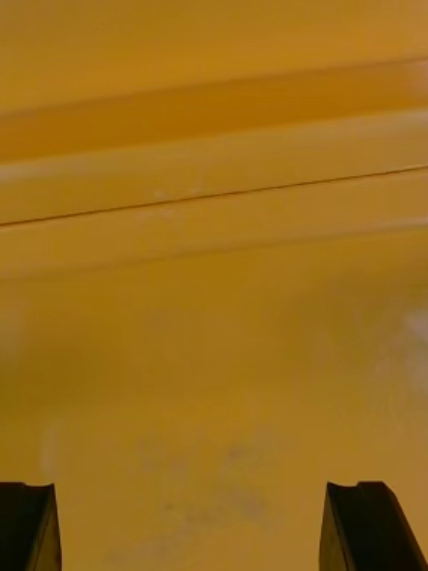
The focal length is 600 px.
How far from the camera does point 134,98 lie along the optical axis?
193 millimetres

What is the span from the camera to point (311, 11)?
188 millimetres

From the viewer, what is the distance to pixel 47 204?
0.476ft

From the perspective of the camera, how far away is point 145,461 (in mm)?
258

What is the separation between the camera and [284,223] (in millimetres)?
150

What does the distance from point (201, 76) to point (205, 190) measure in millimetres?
68

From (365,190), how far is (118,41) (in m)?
0.098

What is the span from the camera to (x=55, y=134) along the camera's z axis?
164 millimetres

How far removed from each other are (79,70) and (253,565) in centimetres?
22.8

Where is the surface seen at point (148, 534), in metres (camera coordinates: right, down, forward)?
(-0.029, 0.108, 0.274)

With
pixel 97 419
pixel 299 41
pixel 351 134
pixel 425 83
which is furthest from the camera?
pixel 97 419

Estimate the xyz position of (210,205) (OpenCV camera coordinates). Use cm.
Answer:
(-0.1, -2.0, 14.7)

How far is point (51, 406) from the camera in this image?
244 millimetres

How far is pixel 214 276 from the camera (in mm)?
226

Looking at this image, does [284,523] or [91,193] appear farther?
[284,523]

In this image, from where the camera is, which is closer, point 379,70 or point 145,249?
point 145,249

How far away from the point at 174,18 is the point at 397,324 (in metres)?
0.143

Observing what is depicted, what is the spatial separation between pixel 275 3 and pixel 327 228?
8.6 centimetres

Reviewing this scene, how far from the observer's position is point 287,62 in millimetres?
195

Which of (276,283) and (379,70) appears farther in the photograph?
(276,283)

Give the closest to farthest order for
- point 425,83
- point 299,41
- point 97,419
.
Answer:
1. point 425,83
2. point 299,41
3. point 97,419

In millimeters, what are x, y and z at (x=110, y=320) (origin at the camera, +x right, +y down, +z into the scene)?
(-40, 13, 230)

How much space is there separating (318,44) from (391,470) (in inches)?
7.16
